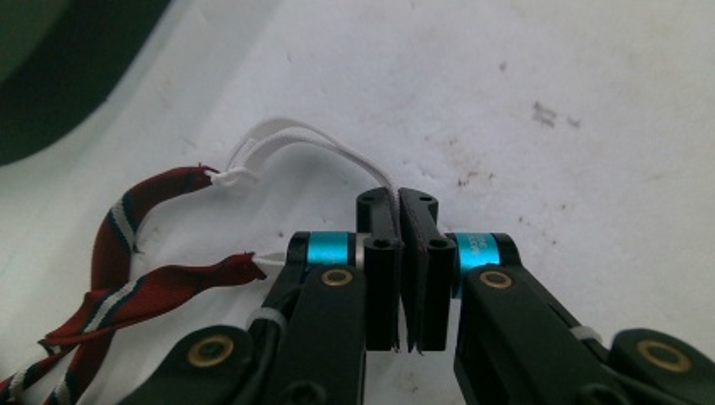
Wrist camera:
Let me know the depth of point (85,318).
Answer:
10.2 centimeters
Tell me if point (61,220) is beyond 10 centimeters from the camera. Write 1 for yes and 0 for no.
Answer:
1
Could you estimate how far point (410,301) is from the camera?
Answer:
8.2 centimeters
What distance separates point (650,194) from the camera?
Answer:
11.4 centimeters
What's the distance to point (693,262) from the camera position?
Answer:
11.1 centimeters
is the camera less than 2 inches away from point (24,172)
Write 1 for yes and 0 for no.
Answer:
0
